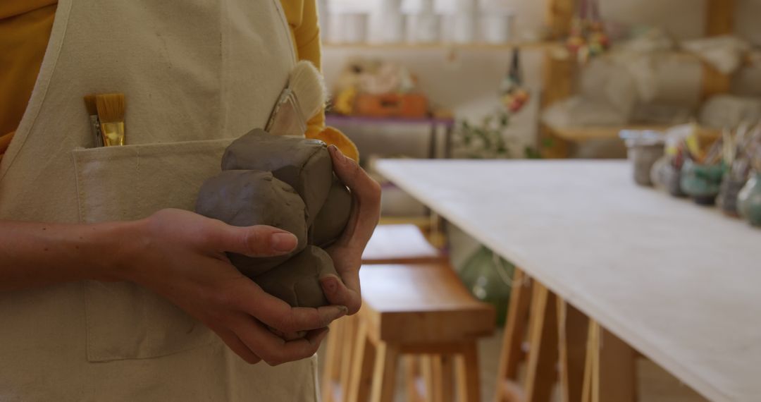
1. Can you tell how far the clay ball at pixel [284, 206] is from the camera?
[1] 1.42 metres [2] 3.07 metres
[1] 1.42 metres
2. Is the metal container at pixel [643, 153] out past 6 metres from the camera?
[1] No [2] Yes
[1] No
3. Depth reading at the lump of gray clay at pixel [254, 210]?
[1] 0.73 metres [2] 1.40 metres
[2] 1.40 metres
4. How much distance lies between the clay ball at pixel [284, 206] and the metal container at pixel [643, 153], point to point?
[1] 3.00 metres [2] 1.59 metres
[2] 1.59 metres
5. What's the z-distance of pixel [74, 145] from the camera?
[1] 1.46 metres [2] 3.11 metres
[1] 1.46 metres
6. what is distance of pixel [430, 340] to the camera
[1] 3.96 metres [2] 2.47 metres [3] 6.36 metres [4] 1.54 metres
[2] 2.47 metres
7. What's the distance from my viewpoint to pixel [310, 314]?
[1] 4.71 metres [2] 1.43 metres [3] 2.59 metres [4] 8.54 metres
[2] 1.43 metres
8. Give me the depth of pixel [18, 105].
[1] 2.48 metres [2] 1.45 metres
[2] 1.45 metres
